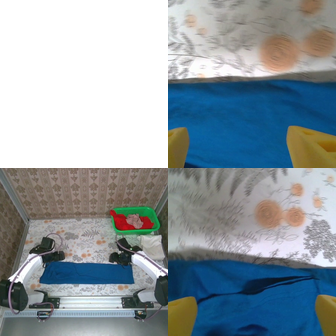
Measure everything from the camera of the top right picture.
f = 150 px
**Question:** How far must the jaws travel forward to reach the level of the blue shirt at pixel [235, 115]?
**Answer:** approximately 6.9 centimetres

